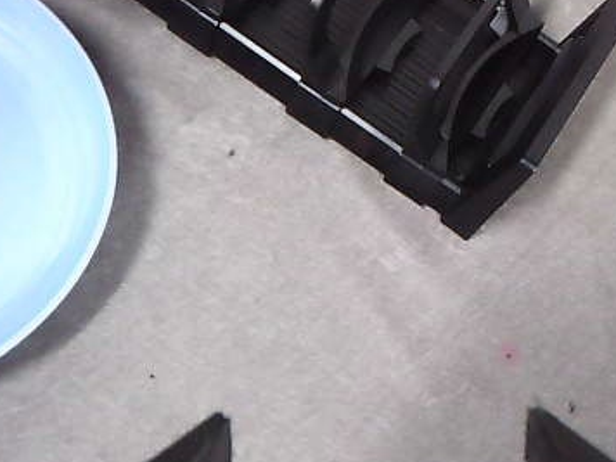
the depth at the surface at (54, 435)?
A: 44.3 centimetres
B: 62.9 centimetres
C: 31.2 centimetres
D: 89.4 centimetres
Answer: C
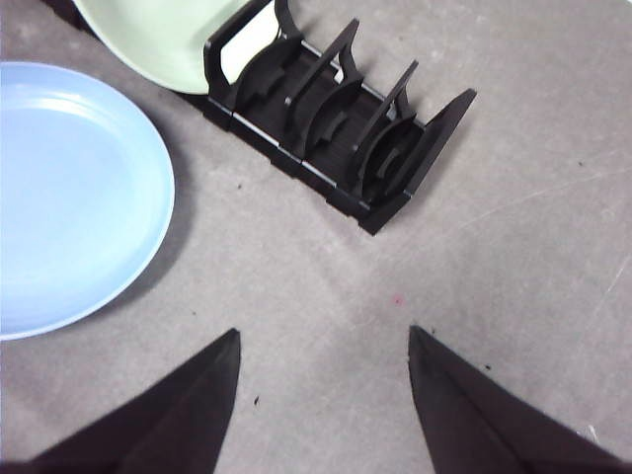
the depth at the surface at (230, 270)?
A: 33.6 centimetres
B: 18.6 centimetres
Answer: A
